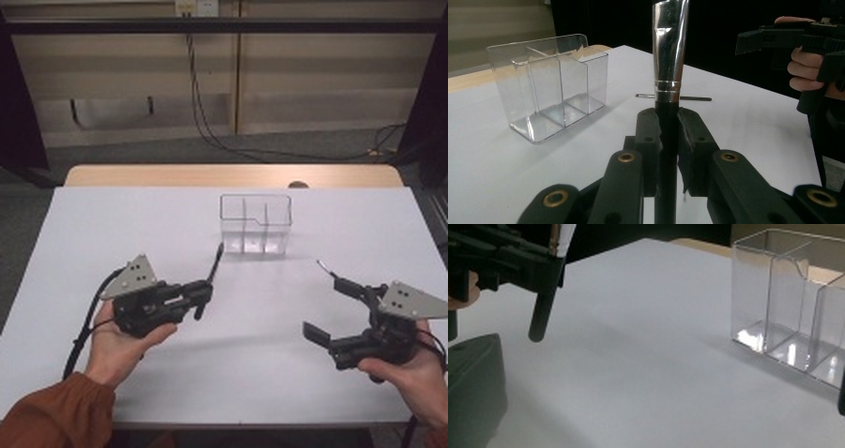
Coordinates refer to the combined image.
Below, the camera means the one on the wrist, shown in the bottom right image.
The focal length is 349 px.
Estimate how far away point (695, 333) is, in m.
0.372
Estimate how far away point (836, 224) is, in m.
1.444
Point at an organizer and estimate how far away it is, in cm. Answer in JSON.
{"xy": [820, 305], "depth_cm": 25.8}
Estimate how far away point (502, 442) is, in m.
0.266
